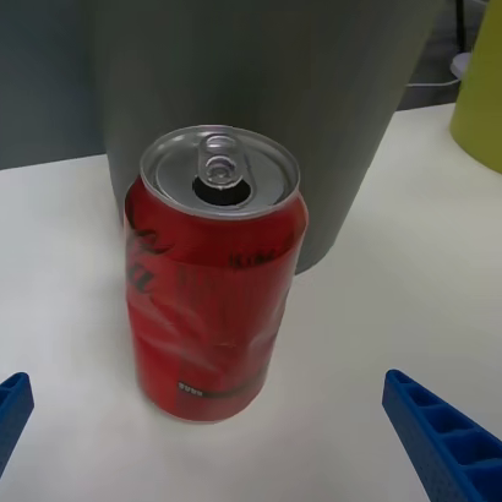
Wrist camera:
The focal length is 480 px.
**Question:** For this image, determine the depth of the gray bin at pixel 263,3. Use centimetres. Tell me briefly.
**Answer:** I'd estimate 17.4 cm.

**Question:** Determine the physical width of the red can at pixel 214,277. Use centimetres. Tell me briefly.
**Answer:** 6.1 cm

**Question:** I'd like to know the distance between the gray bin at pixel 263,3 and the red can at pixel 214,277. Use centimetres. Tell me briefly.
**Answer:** About 10.2 cm, straight-line.

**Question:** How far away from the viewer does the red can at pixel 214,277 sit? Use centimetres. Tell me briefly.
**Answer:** I'd estimate 15.4 cm.

